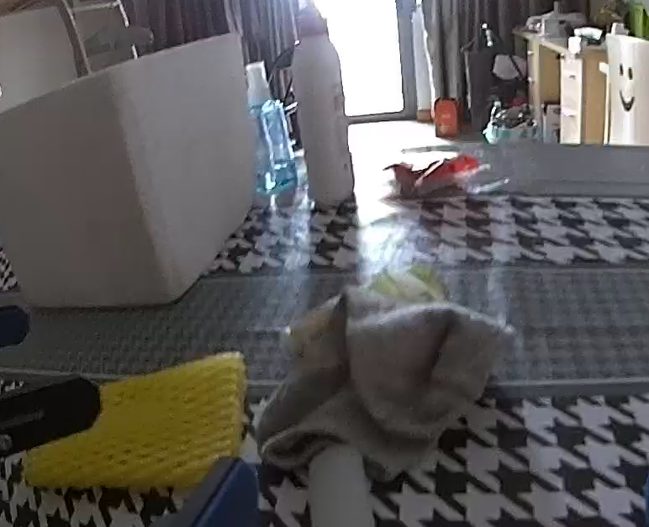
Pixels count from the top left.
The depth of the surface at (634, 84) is 37.1 inches.
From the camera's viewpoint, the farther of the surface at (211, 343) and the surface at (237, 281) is the surface at (237, 281).
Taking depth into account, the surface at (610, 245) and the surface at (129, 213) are 12.4 inches apart.
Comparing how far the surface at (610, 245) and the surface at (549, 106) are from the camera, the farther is the surface at (549, 106).
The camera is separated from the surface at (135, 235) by 12.4 inches.
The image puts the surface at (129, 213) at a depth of 12.1 inches.
